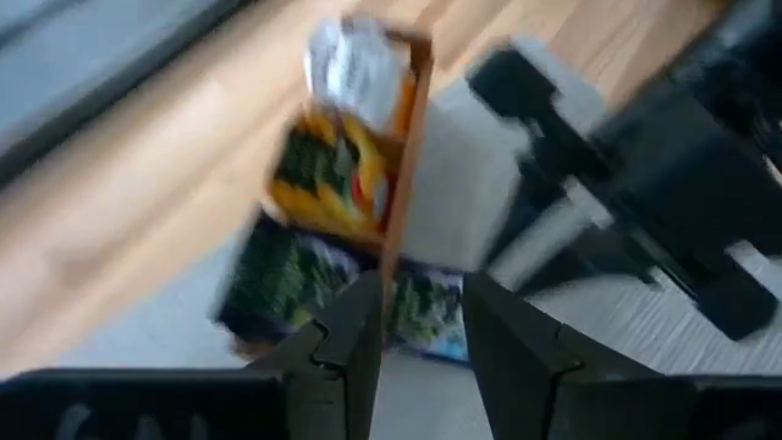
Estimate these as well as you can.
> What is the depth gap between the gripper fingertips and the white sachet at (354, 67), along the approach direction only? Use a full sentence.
Along where the gripper points, the separation between its tips and the white sachet at (354, 67) is 0.197 meters.
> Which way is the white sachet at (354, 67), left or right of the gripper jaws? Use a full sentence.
The lateral correction needed for the white sachet at (354, 67) is to the left.
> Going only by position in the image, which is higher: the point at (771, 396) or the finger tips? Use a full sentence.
In the image, the finger tips appear higher than the point at (771, 396).
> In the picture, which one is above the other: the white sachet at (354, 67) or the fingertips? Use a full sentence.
The white sachet at (354, 67) appears above the fingertips in the picture.
